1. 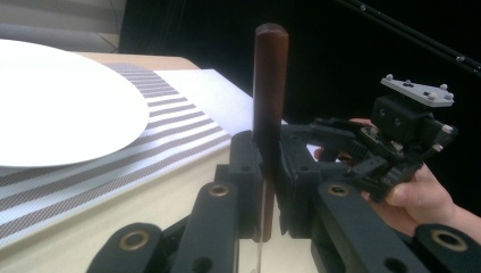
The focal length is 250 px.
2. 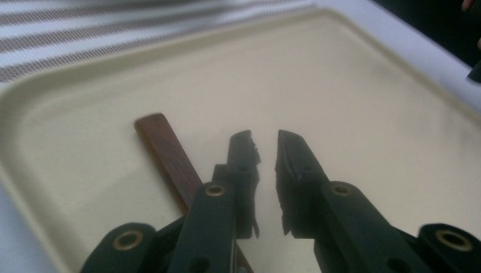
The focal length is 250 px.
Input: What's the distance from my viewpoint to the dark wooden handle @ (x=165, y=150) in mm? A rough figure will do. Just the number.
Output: 127
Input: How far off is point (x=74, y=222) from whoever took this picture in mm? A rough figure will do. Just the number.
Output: 100
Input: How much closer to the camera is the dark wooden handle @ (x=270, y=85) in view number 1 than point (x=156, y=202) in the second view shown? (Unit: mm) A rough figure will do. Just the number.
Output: 35
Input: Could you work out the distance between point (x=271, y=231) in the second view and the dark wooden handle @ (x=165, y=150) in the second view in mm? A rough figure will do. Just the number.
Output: 70
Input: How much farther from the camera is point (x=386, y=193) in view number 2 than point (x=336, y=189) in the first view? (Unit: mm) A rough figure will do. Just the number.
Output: 104
